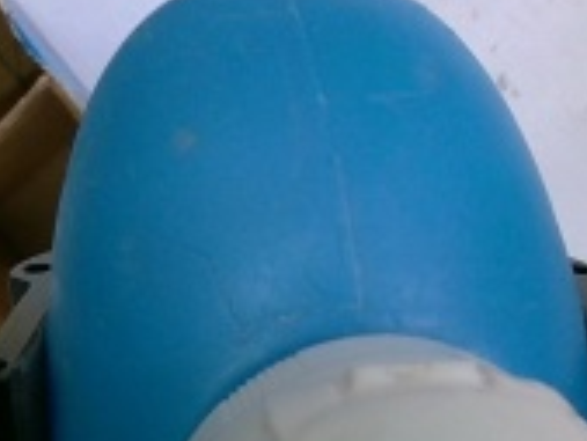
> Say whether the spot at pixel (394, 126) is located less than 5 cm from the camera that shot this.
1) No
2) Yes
1
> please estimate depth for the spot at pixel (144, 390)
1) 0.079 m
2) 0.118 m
1
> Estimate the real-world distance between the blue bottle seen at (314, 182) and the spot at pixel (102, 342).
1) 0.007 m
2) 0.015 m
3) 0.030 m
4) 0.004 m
3
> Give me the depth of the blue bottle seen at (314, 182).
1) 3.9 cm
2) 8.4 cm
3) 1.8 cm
2
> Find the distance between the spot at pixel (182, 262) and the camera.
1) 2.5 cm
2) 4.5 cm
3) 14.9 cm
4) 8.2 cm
4
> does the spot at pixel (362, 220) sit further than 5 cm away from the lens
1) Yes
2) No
1
